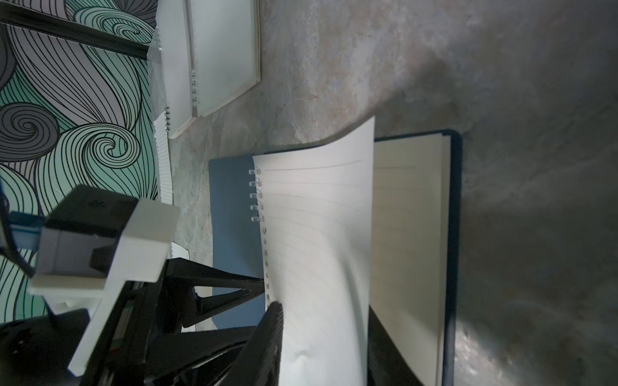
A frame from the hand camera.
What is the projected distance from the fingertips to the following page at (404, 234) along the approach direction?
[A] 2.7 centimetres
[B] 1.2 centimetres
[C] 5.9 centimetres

A

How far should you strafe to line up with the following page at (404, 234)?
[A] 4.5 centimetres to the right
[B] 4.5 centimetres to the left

A

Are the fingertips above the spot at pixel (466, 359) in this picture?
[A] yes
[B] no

A

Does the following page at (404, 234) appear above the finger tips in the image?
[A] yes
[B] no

A

